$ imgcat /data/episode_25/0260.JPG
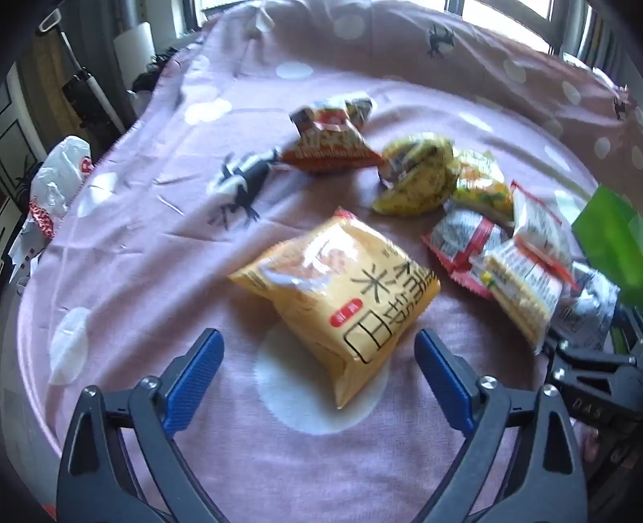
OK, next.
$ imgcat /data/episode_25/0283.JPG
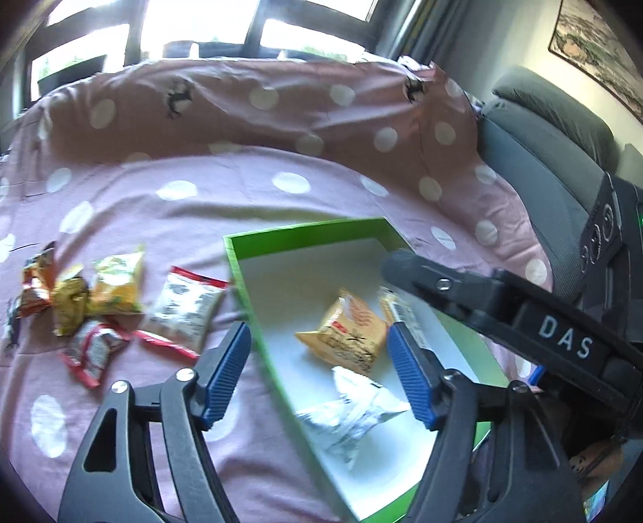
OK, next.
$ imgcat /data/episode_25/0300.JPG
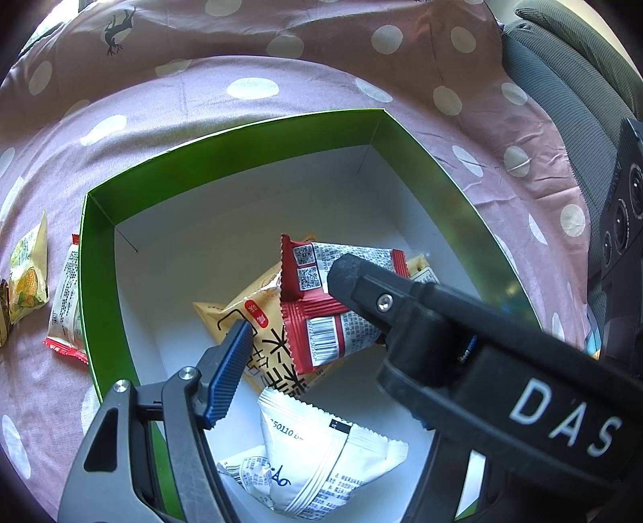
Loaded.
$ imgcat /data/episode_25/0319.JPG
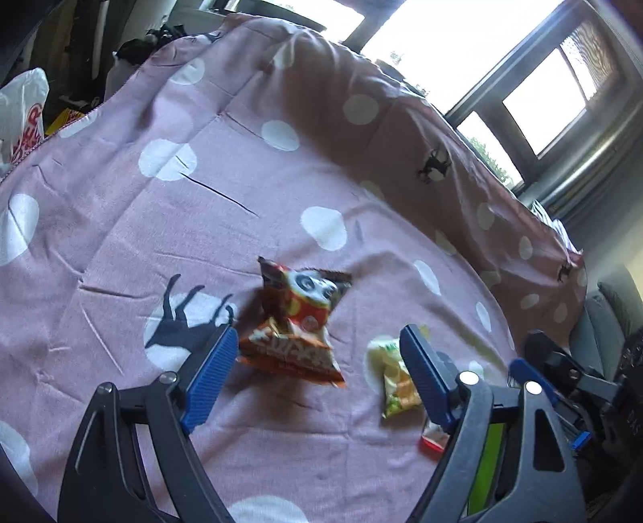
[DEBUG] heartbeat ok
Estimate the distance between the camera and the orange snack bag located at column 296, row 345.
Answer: Roughly 14.6 centimeters.
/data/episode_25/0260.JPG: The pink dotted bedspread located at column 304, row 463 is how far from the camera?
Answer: The camera is 8.4 centimeters from the pink dotted bedspread located at column 304, row 463.
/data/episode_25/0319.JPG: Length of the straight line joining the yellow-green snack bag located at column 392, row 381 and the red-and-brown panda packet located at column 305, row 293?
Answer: Close to 12.5 centimeters.
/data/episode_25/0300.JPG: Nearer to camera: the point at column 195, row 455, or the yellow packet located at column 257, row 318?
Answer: That's the point at column 195, row 455.
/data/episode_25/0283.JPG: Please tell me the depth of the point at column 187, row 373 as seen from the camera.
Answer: Its depth is about 7.2 centimeters.
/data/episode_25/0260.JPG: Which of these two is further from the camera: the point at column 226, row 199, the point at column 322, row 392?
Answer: The point at column 226, row 199, it's more distant.
